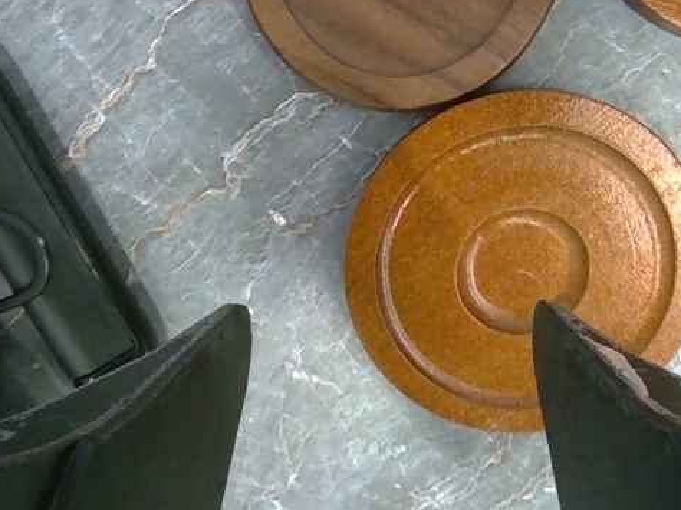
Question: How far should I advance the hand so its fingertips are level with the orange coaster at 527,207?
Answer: 0.044 metres along the approach axis.

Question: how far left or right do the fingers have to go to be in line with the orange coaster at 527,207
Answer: Just about 0.041 metres to the right.

